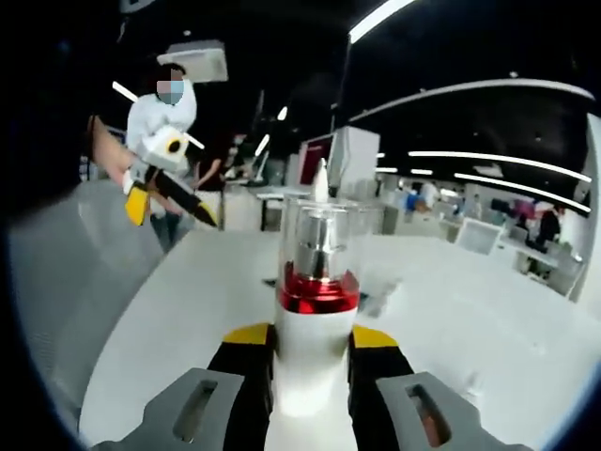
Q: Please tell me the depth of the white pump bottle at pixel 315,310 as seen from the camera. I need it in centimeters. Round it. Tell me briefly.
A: Maybe 8 cm.
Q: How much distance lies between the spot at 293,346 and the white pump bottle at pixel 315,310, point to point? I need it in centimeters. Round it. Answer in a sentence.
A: They're about 2 cm apart.
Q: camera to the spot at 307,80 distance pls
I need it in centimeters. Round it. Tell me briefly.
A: Maybe 238 cm.
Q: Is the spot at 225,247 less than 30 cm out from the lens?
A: no
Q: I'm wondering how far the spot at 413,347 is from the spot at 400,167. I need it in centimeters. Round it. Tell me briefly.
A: Roughly 499 cm.
